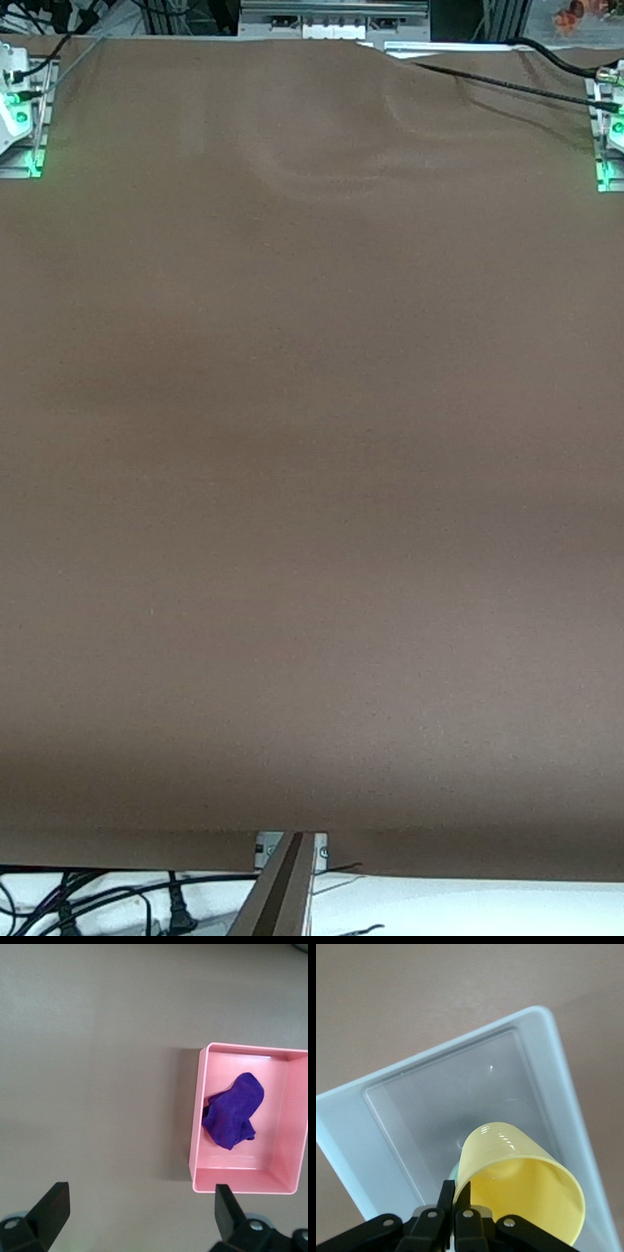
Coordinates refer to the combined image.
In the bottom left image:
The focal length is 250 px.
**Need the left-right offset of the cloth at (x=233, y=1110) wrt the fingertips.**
right 0.182 m

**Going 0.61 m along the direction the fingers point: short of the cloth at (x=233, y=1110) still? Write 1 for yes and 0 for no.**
0

